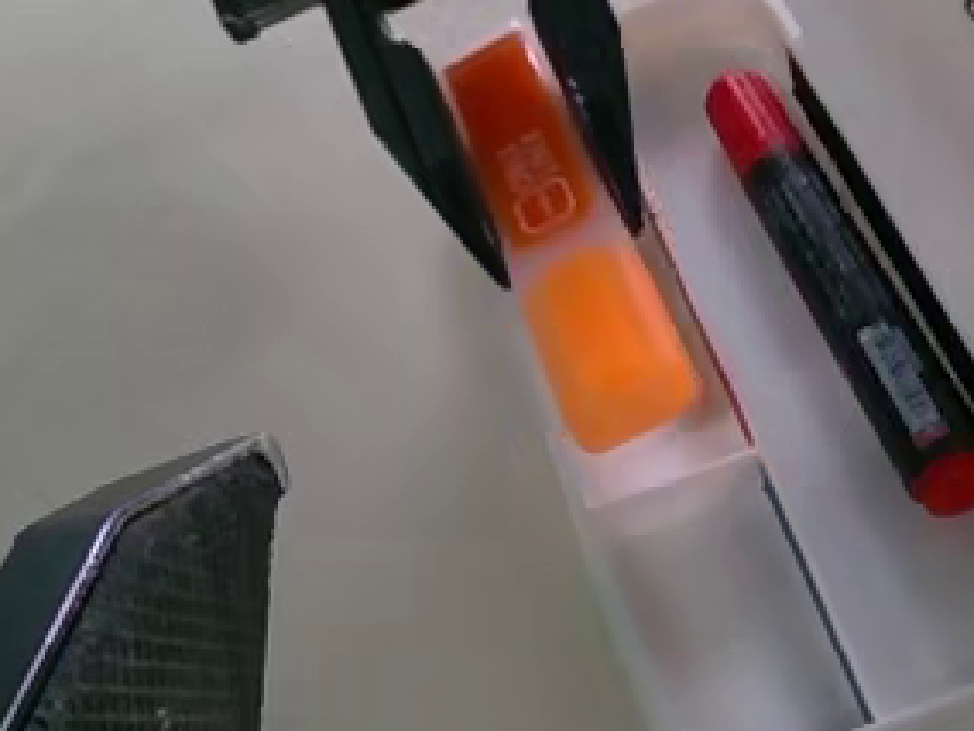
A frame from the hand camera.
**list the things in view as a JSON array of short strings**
["red and black marker", "orange item in clear plastic", "white tray", "black pointed jaws", "dark textured gripper finger"]

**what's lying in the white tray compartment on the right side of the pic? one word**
Marker

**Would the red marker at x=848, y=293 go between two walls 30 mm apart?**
yes

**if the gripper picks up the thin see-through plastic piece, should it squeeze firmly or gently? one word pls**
Gently

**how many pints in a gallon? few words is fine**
8 pints

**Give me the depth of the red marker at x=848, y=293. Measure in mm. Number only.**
282

